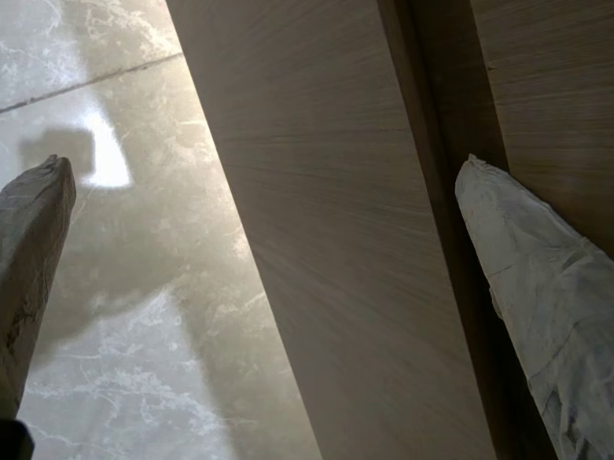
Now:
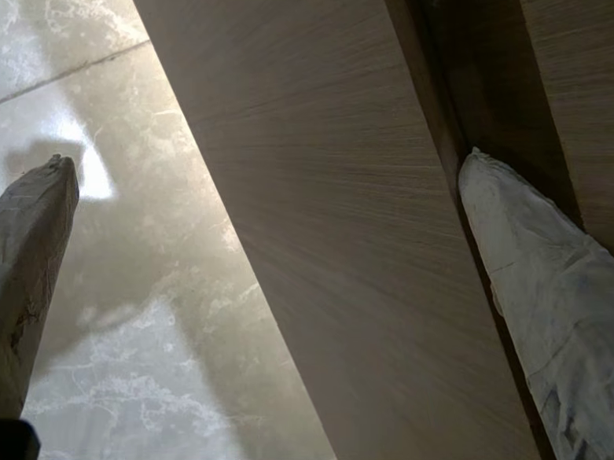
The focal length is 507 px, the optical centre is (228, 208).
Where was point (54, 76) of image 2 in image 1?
[89, 80]
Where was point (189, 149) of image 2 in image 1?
[210, 159]
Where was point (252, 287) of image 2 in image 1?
[258, 296]
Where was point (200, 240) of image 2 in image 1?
[212, 246]
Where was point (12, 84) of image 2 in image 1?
[49, 84]
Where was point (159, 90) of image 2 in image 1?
[186, 100]
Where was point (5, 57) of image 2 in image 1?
[45, 59]
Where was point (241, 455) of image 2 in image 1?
[233, 456]
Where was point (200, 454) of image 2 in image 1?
[194, 451]
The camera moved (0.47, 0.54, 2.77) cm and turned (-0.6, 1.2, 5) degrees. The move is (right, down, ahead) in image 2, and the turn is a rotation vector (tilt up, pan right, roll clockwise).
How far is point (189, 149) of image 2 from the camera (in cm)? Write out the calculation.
Same point in image 1: (210, 159)
Lens distortion: small
With the camera's turn undone = (210, 159) rotated by (0.6, -1.2, -5) degrees = (195, 156)
Disparity in y = 156 - 149 = 7 px, too small to triangulate
Depth ≈ 58.8 cm
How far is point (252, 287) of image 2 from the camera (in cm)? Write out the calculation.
Same point in image 1: (258, 296)
Lens distortion: small
With the camera's turn undone = (258, 296) rotated by (0.6, -1.2, -5) degrees = (255, 288)
Disparity in x = 255 - 252 = 3 px, too small to triangulate
Depth ≈ 62.4 cm
